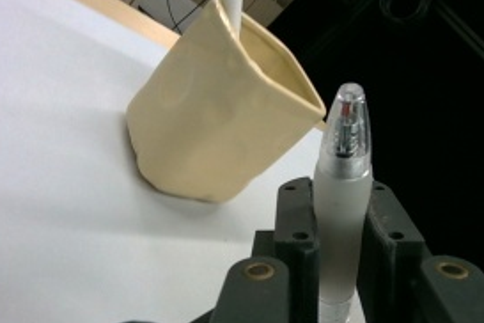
the frosted grey pen distance from viewpoint - 0.08m.
the beige square cup width (real) - 0.10m.
length of the beige square cup - 0.14m.
